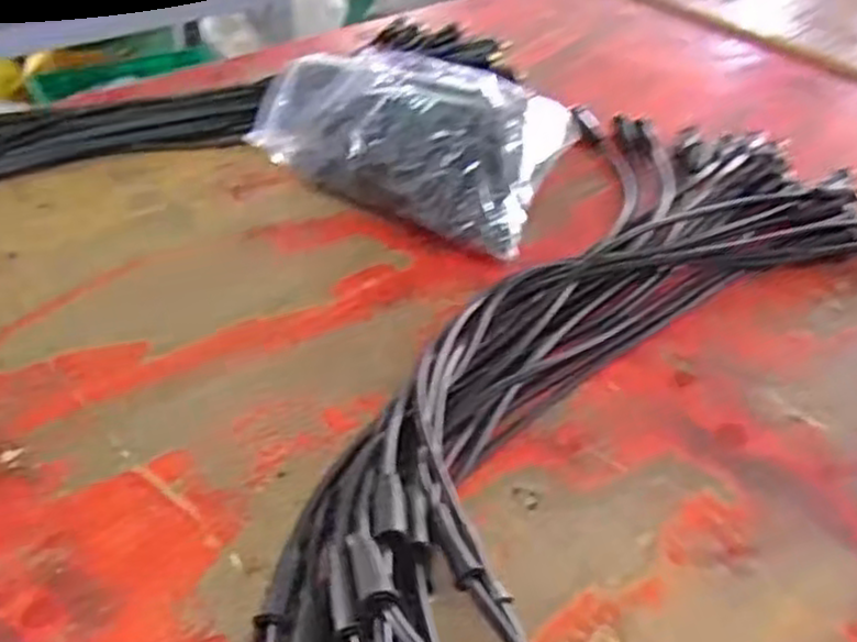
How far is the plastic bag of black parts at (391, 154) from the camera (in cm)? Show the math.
Endpoints: (274, 77), (543, 181)
Real size ~ 34.8 cm
Size in the image = sqrt((543 - 274)**2 + (181 - 77)**2) = 288 px
Focal length ~ 800 px
Distance = focal length * real size / size in the image = 800 * 34.8 / 288 = 96.7 cm
